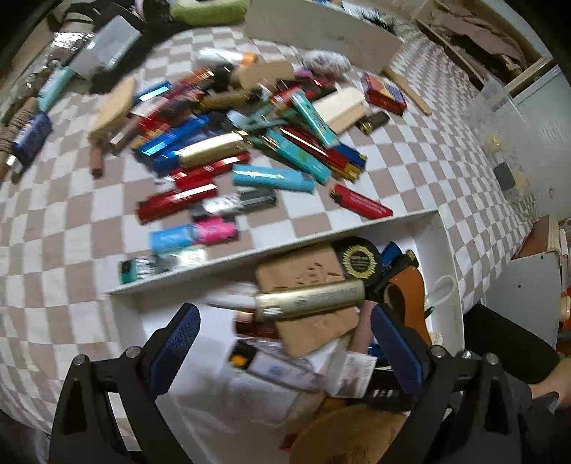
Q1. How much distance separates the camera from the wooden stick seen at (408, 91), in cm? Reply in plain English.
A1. It's 34.1 cm away.

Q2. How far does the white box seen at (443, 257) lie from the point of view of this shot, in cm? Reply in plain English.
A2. I'd estimate 20.1 cm.

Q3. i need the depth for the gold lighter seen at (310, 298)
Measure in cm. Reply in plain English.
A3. The gold lighter seen at (310, 298) sits about 14.7 cm away.

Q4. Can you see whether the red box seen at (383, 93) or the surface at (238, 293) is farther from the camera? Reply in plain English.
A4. It would be the red box seen at (383, 93).

